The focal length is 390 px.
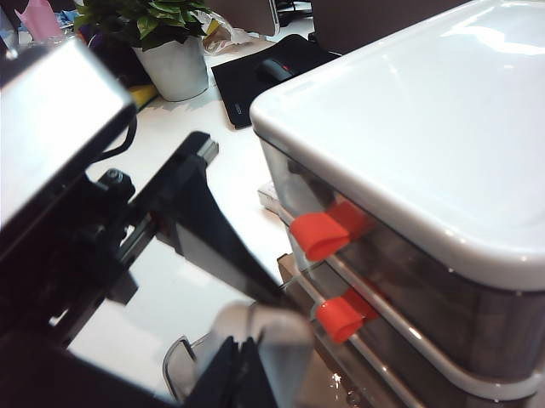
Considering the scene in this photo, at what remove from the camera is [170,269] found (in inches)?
18.33

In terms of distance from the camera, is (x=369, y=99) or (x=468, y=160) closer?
(x=468, y=160)

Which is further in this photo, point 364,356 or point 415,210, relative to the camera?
point 364,356

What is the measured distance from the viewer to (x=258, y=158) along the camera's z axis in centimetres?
63.2

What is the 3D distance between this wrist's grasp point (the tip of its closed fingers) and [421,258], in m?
0.053

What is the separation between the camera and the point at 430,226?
0.299ft

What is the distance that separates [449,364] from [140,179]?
2.062ft

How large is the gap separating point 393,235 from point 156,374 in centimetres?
32.7

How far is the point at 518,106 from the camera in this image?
121mm

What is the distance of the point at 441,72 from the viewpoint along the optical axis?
150 mm

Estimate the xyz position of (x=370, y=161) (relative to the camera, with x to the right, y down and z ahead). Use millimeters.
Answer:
(28, -12, 115)

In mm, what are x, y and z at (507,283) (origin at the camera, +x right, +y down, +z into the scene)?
(48, 17, 81)

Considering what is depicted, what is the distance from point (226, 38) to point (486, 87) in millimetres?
1198

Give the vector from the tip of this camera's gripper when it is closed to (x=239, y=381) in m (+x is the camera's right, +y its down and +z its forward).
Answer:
(0.001, 0.002, -0.011)

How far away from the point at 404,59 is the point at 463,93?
0.132ft

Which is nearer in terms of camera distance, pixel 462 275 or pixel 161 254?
pixel 462 275

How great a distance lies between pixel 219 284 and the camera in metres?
0.432

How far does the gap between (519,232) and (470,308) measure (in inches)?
0.95

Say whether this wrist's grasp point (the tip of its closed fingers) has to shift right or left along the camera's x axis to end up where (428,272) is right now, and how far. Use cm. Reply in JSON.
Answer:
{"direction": "right", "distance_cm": 4.9}

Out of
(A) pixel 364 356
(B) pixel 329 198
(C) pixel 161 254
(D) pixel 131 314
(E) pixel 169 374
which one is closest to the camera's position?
(B) pixel 329 198

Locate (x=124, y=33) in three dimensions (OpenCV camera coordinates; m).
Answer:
(-0.318, -0.353, 0.810)

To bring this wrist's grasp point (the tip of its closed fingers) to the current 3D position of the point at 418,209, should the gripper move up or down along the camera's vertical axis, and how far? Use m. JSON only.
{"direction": "up", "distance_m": 0.036}

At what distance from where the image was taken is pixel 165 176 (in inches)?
7.16

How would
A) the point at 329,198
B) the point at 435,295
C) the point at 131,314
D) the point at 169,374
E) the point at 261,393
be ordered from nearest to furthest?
the point at 261,393
the point at 435,295
the point at 329,198
the point at 169,374
the point at 131,314

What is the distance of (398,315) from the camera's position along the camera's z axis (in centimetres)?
12.8

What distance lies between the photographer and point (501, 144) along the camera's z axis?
0.108 m

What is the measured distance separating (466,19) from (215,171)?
1.591 ft
